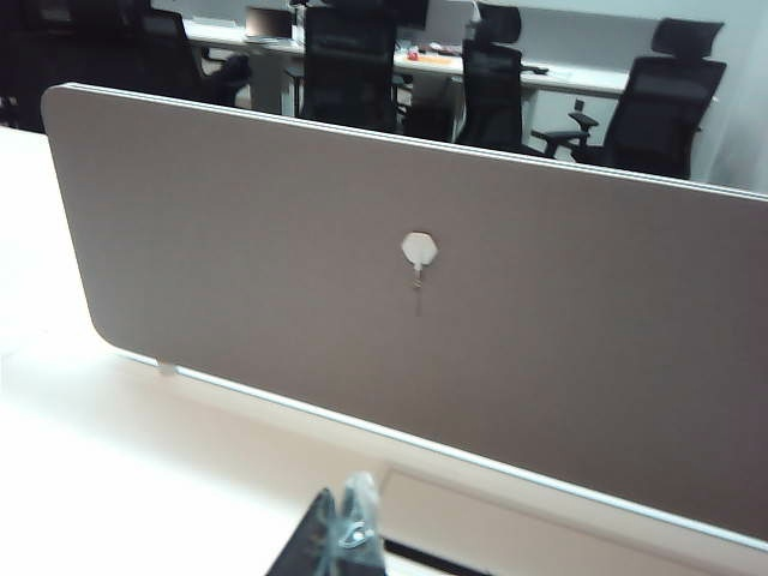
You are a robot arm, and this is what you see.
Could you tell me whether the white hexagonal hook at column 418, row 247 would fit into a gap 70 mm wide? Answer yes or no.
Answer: Yes.
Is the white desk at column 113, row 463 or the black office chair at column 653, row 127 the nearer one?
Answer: white desk
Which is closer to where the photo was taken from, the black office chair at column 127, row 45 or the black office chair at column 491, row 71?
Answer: black office chair at column 127, row 45
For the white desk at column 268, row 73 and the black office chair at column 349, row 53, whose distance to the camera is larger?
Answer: white desk
